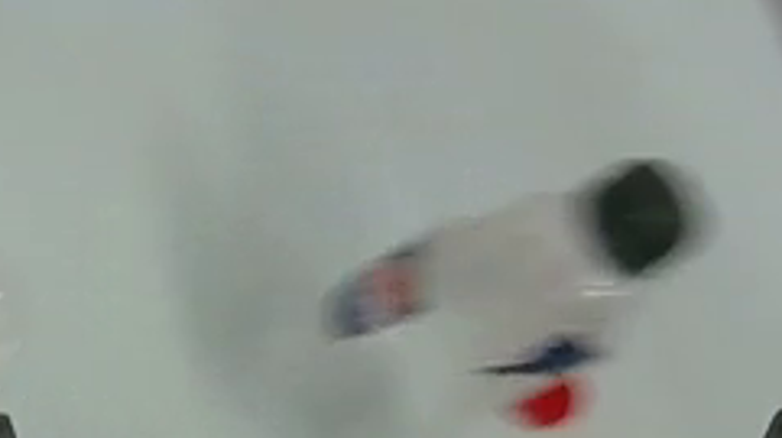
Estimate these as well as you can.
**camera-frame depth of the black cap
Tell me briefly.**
Approximately 0.345 meters.

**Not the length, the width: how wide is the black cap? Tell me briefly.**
Roughly 0.027 meters.

